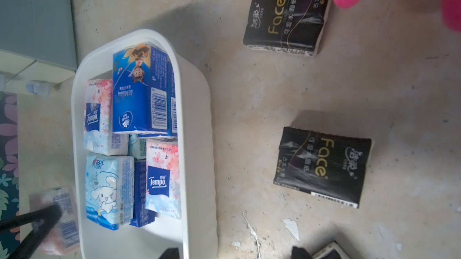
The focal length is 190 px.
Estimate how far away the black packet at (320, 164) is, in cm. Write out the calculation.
Actual size ≈ 4.3 cm
Opposite edges: (314, 195), (327, 134)
Size in the image = √((327 − 314)² + (195 − 134)²) = 62 px
Depth = focal length × actual size ÷ size in the image = 190 × 4.3 ÷ 62 = 13.2 cm
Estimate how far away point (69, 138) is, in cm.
35.7
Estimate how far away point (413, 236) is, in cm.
13.9
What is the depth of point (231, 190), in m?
0.205
